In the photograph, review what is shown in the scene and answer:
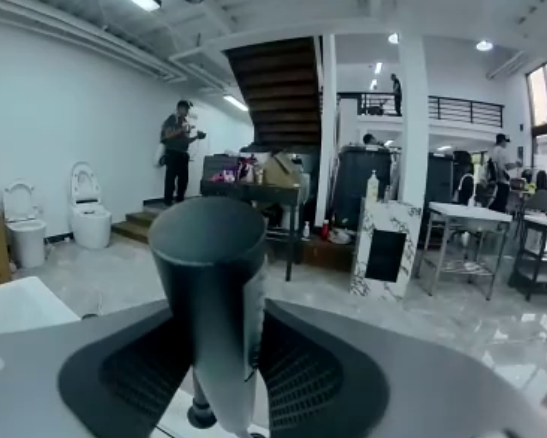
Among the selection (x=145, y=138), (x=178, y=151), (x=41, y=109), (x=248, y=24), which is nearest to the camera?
(x=41, y=109)

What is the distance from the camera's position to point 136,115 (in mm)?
2884

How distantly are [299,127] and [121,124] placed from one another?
304.9 centimetres

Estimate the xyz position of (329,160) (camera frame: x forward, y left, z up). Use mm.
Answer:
(2629, -672, 673)

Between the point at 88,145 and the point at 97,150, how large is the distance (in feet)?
0.491

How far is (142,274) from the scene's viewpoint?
1852 mm

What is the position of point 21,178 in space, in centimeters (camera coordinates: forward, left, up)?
(146.1, 262.2, 35.7)

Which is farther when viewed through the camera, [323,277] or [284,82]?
[284,82]

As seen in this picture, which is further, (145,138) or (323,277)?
(145,138)

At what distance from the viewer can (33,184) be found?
1607 millimetres

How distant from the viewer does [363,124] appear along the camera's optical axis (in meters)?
7.263

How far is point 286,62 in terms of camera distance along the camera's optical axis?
2836 millimetres

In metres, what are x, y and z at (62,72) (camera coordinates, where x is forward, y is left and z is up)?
(1.591, 2.428, 1.708)

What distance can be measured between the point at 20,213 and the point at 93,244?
2.947 ft

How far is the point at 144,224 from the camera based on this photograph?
9.572ft

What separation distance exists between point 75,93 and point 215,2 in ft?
6.726

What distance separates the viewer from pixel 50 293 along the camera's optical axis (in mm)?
511

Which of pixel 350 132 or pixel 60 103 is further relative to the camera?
pixel 350 132

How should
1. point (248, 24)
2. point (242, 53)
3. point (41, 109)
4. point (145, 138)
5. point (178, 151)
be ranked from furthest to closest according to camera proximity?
point (178, 151) > point (145, 138) > point (242, 53) > point (248, 24) > point (41, 109)

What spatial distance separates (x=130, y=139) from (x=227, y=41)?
80.57 inches

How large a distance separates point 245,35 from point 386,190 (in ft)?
7.856

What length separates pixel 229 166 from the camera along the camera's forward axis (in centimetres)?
269.8

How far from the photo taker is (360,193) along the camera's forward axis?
2.468 meters
